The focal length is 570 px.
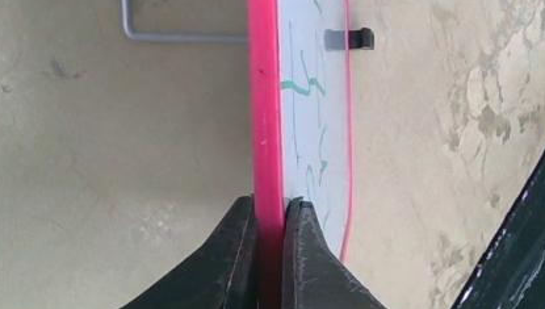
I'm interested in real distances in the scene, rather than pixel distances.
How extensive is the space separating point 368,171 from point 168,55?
7.08 inches

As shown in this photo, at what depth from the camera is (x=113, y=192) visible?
339 mm

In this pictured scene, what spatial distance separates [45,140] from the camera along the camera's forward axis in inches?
12.49

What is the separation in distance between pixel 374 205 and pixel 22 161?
254 mm

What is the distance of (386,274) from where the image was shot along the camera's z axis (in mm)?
457

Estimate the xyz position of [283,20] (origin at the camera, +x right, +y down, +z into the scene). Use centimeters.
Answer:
(0.2, -3.0, 12.5)

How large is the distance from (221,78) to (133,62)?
0.188ft

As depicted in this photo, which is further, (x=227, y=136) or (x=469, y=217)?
(x=469, y=217)

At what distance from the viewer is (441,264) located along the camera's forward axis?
1.604ft

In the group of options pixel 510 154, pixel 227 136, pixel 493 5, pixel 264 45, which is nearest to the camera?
pixel 264 45

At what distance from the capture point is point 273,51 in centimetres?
12.0

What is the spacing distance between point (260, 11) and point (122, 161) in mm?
239

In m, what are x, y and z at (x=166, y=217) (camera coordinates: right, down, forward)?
(-0.065, 0.039, 0.357)

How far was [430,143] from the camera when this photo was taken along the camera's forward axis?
1.531 ft

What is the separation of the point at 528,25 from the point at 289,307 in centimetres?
52.0

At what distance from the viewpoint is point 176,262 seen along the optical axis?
0.36 m

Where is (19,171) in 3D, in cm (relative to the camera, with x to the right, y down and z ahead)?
(-13.6, 0.9, 31.3)

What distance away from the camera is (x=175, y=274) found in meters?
0.10

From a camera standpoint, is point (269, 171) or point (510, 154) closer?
point (269, 171)

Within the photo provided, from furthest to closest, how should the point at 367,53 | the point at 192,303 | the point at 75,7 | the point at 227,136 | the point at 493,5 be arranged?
the point at 493,5 > the point at 367,53 > the point at 227,136 > the point at 75,7 > the point at 192,303

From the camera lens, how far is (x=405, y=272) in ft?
1.53

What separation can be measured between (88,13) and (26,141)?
7.8 centimetres

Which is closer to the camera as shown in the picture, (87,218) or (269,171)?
(269,171)
